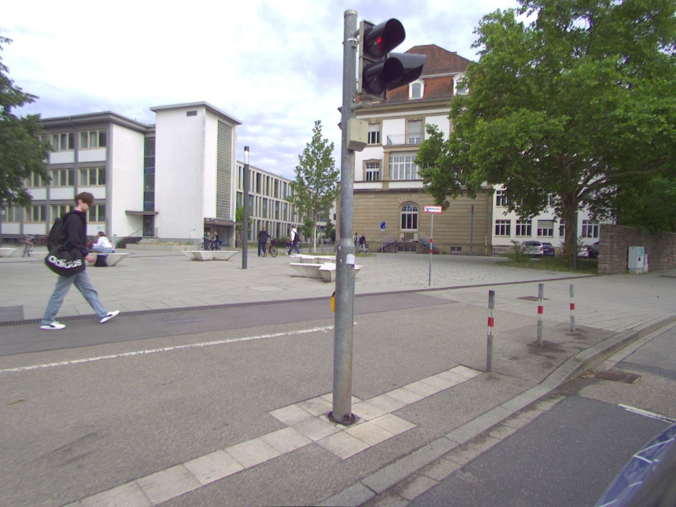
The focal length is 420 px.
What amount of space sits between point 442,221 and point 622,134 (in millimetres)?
21003

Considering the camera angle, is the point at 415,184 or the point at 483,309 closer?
the point at 483,309

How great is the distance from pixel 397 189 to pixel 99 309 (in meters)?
36.7

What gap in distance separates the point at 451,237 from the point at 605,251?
19193 millimetres

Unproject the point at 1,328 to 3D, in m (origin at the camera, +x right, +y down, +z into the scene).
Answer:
(-4.63, 0.99, 5.49)

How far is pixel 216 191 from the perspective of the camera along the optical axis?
132 ft

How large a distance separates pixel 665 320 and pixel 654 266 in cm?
2032

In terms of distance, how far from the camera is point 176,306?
25.0 feet

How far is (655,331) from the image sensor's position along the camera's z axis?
8.06m

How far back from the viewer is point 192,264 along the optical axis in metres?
15.8

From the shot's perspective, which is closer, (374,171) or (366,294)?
(366,294)

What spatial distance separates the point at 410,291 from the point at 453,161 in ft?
55.5

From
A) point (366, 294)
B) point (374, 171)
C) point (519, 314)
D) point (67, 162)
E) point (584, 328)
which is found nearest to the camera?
point (584, 328)

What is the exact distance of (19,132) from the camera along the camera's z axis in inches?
383

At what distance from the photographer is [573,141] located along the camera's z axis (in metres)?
21.3

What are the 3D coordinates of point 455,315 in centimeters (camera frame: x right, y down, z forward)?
(221, 112, 809)

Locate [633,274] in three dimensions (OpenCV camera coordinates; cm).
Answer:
(1357, 93, 2030)

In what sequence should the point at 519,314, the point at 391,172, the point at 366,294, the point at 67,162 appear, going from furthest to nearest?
the point at 391,172 → the point at 67,162 → the point at 366,294 → the point at 519,314

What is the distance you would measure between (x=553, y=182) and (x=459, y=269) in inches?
370

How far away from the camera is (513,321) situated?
7780mm

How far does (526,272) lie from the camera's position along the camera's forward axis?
19023 millimetres

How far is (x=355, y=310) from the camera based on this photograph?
811 cm

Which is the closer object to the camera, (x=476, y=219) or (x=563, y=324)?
(x=563, y=324)
